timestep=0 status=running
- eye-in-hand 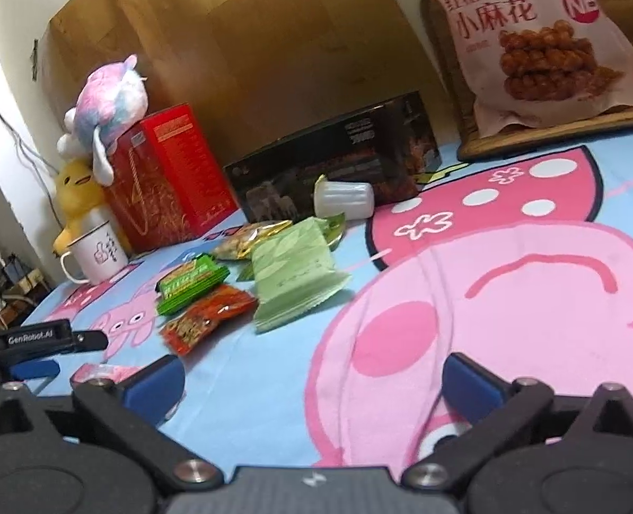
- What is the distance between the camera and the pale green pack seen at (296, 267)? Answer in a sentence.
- I'd say 25.1 centimeters.
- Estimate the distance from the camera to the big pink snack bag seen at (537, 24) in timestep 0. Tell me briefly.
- 30.1 centimeters.
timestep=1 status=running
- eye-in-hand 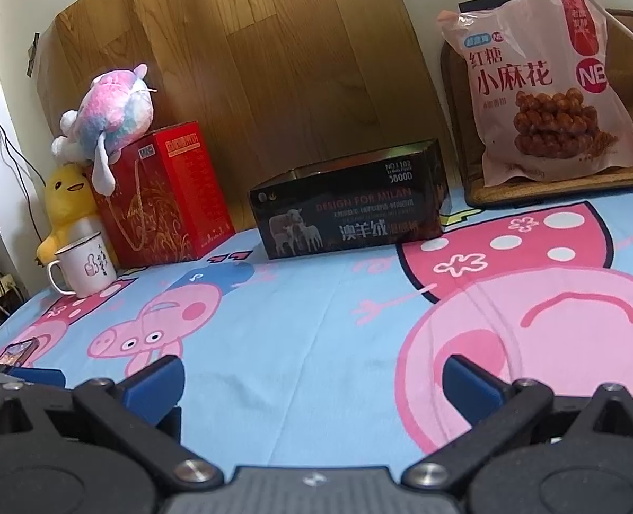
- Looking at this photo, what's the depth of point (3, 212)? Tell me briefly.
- Maybe 71.4 centimeters.
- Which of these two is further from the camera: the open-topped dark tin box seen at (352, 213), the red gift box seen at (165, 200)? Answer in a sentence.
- The red gift box sits farther back.
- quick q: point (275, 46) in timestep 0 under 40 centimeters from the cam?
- no
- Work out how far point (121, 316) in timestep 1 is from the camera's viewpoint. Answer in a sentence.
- The camera is 43.3 centimeters from point (121, 316) in timestep 1.
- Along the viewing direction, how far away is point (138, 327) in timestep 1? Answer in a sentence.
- I'd estimate 38.7 centimeters.
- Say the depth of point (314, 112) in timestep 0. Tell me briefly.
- About 54.3 centimeters from the camera.
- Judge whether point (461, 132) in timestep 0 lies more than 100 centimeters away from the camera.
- no
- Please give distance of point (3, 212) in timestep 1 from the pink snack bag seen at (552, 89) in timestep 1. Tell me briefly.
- Estimated: 106.4 centimeters.
